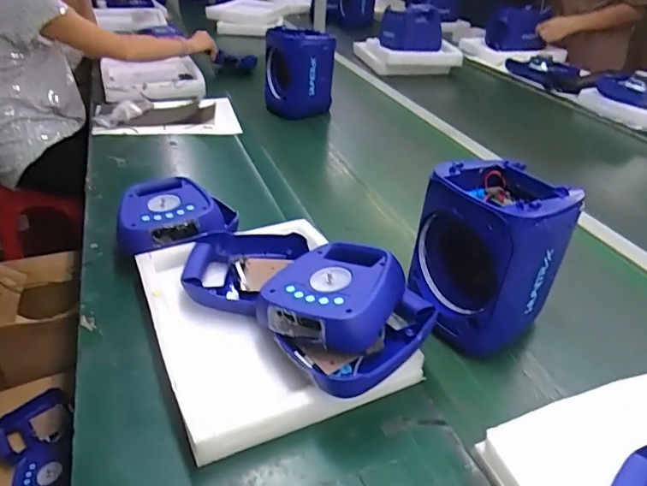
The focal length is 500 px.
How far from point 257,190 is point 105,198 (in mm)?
349

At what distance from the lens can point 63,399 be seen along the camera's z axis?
124.6cm

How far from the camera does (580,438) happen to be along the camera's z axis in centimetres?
55.0

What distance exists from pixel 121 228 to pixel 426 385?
1.638ft

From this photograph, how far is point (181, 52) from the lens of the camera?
1.545 metres

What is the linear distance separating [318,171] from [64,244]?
1.064m

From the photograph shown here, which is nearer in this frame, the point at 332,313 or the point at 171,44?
the point at 332,313

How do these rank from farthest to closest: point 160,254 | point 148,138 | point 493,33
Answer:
point 493,33 > point 148,138 > point 160,254

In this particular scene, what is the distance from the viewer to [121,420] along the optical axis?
55.3cm

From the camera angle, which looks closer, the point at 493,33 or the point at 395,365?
the point at 395,365

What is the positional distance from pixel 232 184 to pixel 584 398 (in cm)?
88.4

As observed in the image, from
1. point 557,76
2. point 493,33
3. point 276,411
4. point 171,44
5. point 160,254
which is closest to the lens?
point 276,411

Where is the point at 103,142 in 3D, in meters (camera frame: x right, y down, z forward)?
(-0.524, -0.240, 1.183)

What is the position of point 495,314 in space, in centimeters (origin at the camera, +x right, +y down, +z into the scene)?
(22.1, 9.1, 63.4)

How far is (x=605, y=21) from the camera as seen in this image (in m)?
2.090

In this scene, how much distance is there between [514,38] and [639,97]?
806 mm

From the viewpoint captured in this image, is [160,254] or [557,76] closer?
[160,254]

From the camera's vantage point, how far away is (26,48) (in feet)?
4.221

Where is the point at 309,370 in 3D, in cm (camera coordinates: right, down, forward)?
(-1.6, 14.0, 54.7)

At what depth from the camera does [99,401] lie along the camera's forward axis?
578mm

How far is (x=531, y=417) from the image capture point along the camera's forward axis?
0.550 m

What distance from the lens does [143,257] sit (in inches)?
29.01

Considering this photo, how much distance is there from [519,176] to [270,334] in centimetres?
40.9
